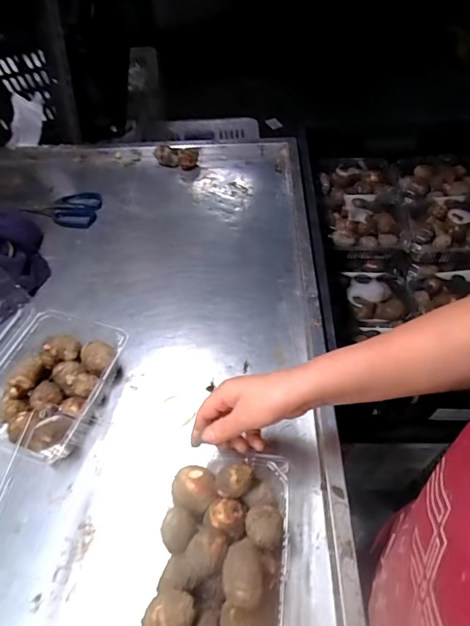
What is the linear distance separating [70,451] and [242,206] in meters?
0.449

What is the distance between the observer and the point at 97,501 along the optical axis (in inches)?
17.97

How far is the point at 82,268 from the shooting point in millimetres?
649

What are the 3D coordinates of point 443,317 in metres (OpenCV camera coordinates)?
(0.184, 0.004, 0.381)

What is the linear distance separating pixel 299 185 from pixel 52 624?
25.51 inches

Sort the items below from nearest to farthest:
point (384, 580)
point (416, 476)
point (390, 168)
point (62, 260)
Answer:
point (384, 580)
point (62, 260)
point (390, 168)
point (416, 476)

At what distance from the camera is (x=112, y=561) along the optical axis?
41.8cm

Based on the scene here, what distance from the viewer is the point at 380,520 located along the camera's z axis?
1112 millimetres

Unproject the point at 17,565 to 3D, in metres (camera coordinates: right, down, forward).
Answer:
(-0.212, 0.246, 0.422)

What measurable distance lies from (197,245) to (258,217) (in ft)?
0.356

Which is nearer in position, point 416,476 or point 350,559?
point 350,559

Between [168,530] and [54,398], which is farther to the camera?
[54,398]

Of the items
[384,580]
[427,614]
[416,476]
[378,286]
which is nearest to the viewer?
[427,614]

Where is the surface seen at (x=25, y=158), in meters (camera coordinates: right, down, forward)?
(-0.389, -0.288, 0.805)

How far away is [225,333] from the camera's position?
0.570 meters

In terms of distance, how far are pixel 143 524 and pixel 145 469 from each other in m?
0.055

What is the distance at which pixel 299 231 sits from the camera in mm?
654

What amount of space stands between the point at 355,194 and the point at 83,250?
0.497 meters

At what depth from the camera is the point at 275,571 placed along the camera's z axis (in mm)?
386

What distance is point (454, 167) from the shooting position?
84.5cm

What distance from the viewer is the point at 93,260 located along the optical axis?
659 millimetres

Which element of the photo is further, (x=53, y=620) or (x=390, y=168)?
(x=390, y=168)

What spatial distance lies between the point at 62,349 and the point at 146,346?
102 mm
